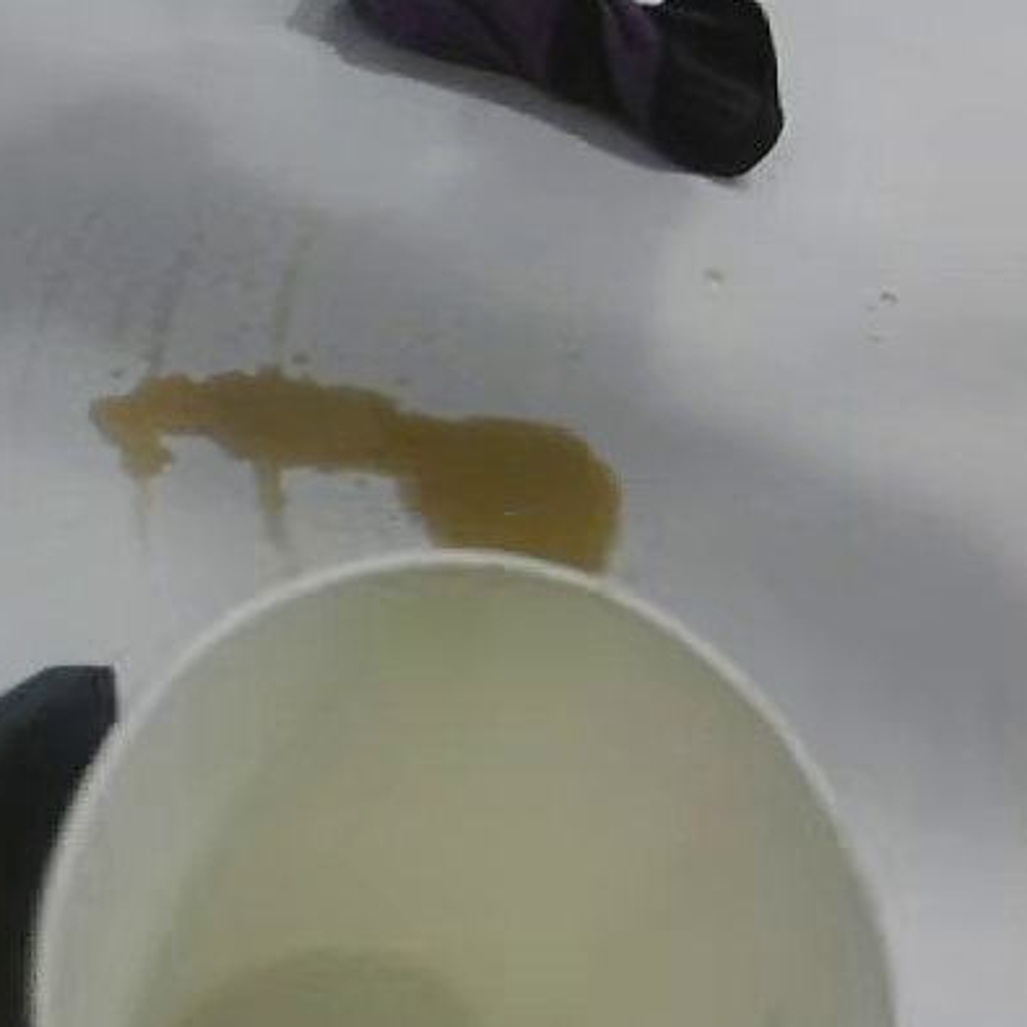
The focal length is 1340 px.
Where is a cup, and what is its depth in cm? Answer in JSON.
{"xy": [445, 830], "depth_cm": 15.3}
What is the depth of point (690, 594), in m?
0.225
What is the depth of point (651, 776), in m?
0.141
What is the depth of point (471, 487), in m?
0.226
